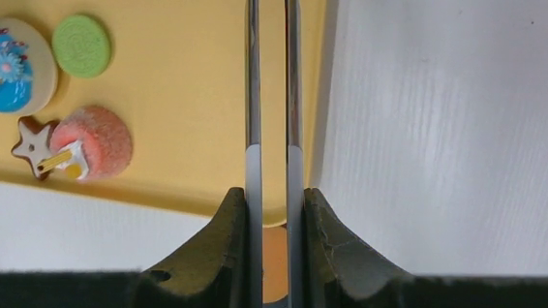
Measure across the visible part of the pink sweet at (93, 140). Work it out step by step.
Actual size ≈ 5.2 cm
Edge pixels: (67, 118), (124, 167)
Size in the image = sqrt((124 - 67)^2 + (167 - 118)^2) = 75 px
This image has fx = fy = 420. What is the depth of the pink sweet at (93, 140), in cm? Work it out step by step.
Depth = focal length * actual size / size in the image = 420 * 5.2 / 75 = 29.1 cm
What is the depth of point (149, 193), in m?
0.320
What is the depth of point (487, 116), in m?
0.256
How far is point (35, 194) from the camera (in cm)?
34.8
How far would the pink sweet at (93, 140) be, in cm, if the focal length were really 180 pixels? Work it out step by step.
Depth = focal length * actual size / size in the image = 180 * 5.2 / 75 = 12.5 cm
